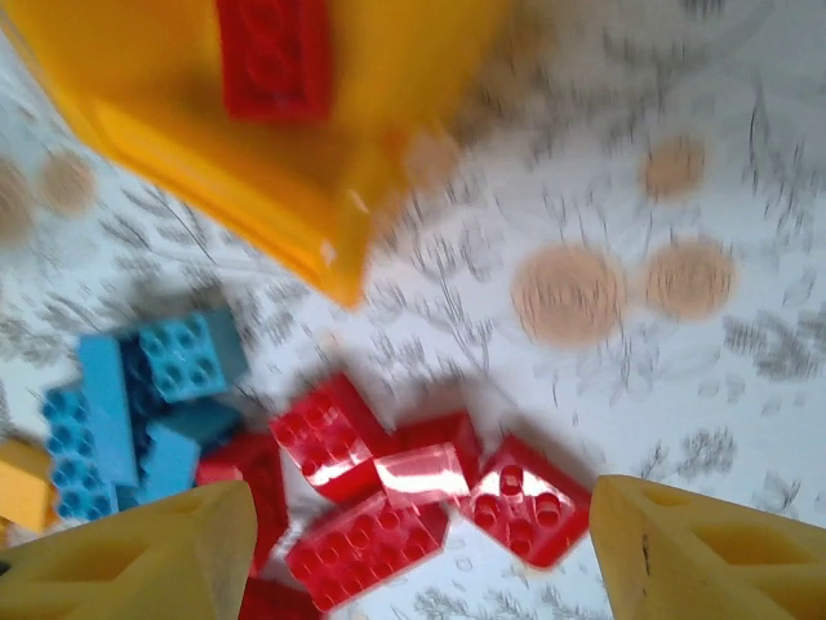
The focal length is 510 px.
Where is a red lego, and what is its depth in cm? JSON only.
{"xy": [525, 504], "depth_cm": 18.1}
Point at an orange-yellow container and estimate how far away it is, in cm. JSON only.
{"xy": [130, 70], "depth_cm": 16.4}
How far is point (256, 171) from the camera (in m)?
0.163
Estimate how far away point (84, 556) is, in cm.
6.9
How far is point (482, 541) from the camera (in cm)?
21.0
